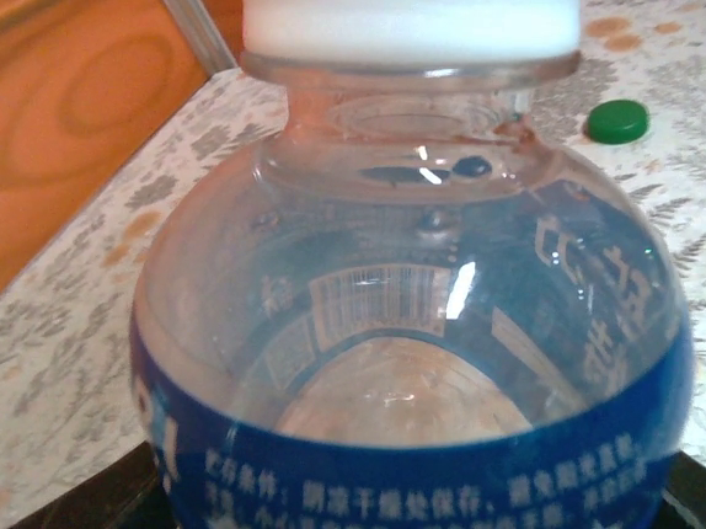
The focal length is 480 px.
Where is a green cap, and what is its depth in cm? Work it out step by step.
Location: (616, 121)
Endpoints: (586, 121), (648, 121)
Apparent size = 648 - 586 = 62 px
True size: about 4.0 cm
Distance from the camera = focal length * true size / apparent size = 480 * 4.0 / 62 = 31.0 cm
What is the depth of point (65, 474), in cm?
27.8
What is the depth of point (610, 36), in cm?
43.5
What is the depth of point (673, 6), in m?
0.44
